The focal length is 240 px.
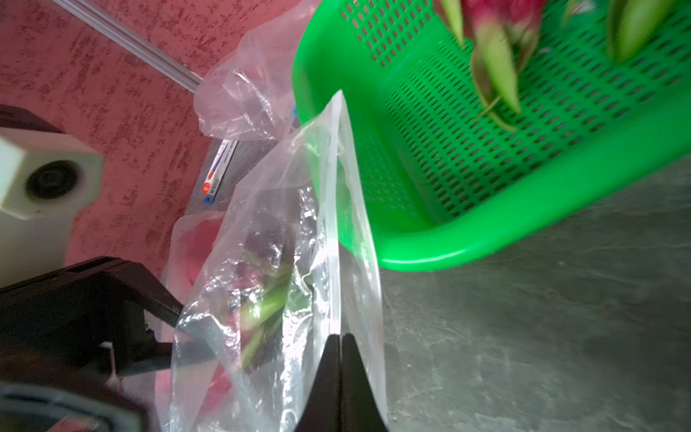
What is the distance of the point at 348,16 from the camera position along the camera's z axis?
0.785 feet

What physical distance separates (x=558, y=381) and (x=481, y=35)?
19.6 centimetres

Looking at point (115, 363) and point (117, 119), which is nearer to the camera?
point (115, 363)

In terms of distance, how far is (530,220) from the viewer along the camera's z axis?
78 millimetres

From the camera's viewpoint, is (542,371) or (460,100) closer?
(542,371)

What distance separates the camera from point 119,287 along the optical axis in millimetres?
147

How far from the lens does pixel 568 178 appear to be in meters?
0.075

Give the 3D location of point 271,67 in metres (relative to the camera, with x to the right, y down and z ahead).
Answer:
(-0.091, -0.176, 0.316)

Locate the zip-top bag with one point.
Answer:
(328, 209)

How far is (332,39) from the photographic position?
0.245 meters

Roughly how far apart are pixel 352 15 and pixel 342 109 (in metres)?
0.174

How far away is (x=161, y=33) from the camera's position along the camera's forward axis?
576 mm

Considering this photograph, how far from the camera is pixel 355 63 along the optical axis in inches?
10.28

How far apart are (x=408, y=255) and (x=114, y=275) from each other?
0.569ft

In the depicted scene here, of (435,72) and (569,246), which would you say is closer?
(569,246)

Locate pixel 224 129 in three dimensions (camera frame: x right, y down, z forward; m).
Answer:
(-0.185, -0.122, 0.383)

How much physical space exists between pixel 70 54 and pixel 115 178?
0.852ft

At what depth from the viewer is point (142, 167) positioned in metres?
0.632
